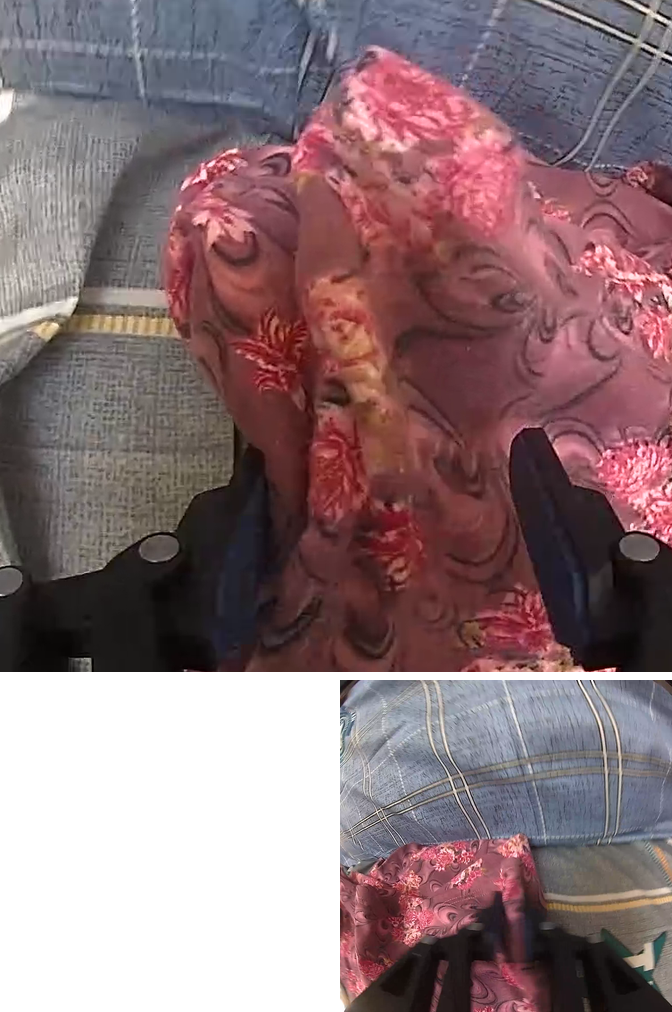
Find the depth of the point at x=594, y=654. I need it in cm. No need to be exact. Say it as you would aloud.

six centimetres

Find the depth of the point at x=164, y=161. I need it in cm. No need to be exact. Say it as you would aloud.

nineteen centimetres

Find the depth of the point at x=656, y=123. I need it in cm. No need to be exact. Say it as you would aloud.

twenty-two centimetres

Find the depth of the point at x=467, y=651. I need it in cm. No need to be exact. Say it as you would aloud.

ten centimetres

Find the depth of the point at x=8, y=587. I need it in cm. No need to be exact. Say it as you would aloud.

seven centimetres

